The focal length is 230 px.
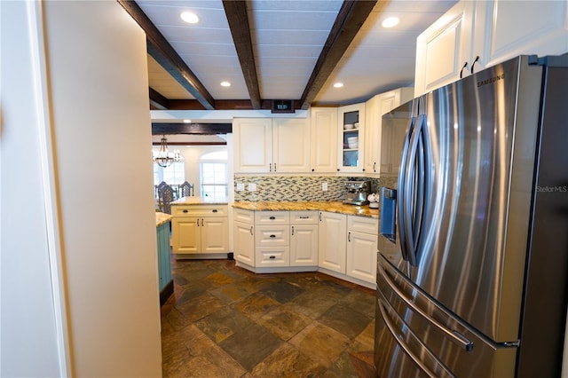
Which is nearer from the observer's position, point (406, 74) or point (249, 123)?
point (406, 74)

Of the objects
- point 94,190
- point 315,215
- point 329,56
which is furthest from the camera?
point 315,215

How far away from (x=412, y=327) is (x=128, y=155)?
1.46 meters

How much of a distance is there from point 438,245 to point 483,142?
431 millimetres

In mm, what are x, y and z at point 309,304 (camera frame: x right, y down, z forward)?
(251, 1149, 2328)

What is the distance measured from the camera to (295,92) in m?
2.76

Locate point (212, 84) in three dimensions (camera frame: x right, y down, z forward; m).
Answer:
(-0.77, -1.12, 2.52)

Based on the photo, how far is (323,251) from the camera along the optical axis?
9.71ft

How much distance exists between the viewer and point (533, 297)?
77 centimetres

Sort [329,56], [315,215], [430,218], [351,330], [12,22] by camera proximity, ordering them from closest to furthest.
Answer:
[12,22], [430,218], [329,56], [351,330], [315,215]

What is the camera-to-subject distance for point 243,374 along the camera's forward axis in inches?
60.7

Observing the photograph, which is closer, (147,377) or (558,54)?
(558,54)

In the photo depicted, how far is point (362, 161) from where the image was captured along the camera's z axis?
2.95m

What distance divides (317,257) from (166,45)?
2643 mm

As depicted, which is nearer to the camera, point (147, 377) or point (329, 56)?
point (147, 377)

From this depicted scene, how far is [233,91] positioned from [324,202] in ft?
6.21

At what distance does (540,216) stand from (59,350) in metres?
1.44

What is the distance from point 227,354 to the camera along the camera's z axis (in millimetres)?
1697

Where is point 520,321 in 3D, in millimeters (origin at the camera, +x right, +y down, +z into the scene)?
(793, 445, 787)

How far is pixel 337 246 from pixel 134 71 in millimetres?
2543

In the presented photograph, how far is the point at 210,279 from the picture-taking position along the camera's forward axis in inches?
113

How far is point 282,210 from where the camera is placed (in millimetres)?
2947

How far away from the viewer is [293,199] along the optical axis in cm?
348
